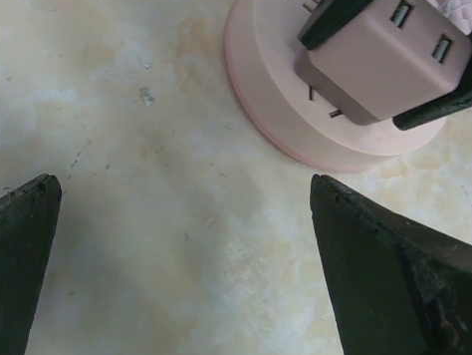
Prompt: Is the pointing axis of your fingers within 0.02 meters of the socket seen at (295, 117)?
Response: No

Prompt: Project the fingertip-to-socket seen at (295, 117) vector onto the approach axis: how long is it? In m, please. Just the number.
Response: 0.03

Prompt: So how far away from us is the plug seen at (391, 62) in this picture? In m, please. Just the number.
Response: 0.14

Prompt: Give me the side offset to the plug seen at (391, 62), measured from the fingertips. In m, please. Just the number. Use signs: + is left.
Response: -0.07

